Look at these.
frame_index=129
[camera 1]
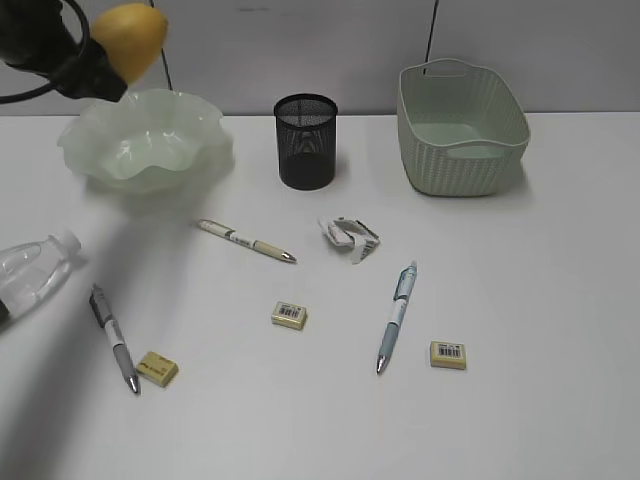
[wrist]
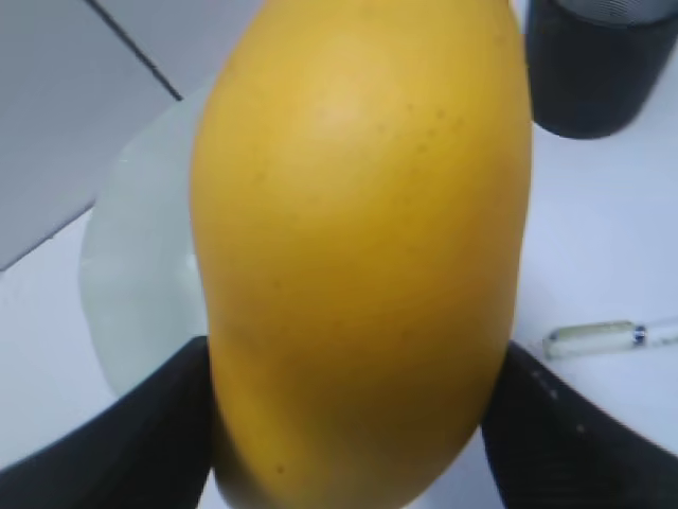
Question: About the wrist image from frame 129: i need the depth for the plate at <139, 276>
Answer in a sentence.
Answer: The plate at <139, 276> has a depth from the camera of 32.0 centimetres.

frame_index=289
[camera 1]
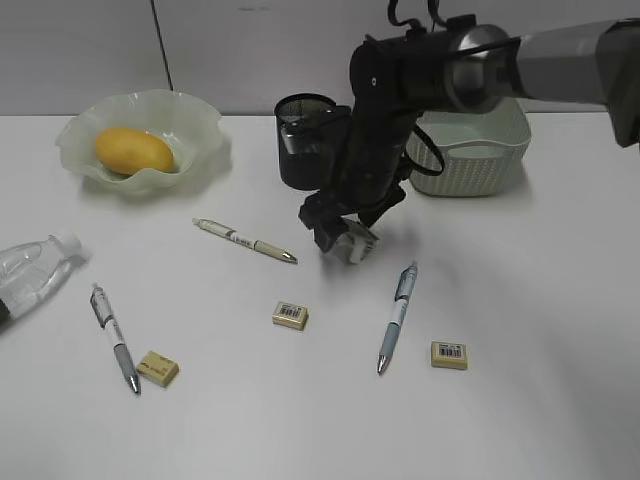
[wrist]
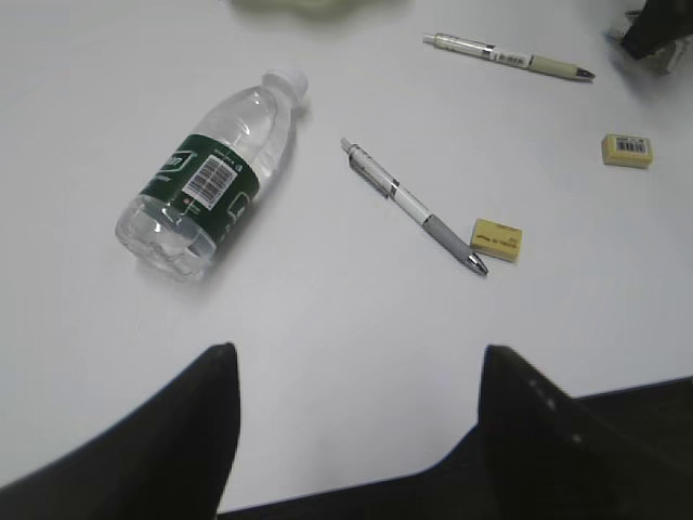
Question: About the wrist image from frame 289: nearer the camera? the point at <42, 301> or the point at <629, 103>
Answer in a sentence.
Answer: Between the point at <42, 301> and the point at <629, 103>, the lens is nearest to the point at <42, 301>.

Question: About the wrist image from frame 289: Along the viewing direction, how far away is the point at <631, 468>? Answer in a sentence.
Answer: Measured from the camera, the point at <631, 468> is 7.2 centimetres away.

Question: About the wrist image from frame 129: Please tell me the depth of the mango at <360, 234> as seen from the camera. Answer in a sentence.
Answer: The mango at <360, 234> is at a depth of 6.9 centimetres.

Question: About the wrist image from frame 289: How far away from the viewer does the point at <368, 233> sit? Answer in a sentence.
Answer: Looking through the camera, the point at <368, 233> is about 37.9 centimetres away.

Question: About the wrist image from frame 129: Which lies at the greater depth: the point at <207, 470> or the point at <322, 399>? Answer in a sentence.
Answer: Between the point at <207, 470> and the point at <322, 399>, the more distant from the lens is the point at <207, 470>.

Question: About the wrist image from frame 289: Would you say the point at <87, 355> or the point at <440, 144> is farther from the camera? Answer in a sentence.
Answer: Comparing the point at <440, 144> and the point at <87, 355>, the more distant object is the point at <440, 144>.

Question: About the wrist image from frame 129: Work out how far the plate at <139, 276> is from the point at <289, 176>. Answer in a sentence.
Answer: As the crow flies, the plate at <139, 276> to the point at <289, 176> is 27.9 centimetres.

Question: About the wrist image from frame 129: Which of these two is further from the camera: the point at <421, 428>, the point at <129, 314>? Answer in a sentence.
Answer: Seen from the camera, of the point at <421, 428> and the point at <129, 314> the further one is the point at <129, 314>.

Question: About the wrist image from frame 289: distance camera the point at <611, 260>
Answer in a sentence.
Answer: The point at <611, 260> lies at roughly 37.4 centimetres from the camera.

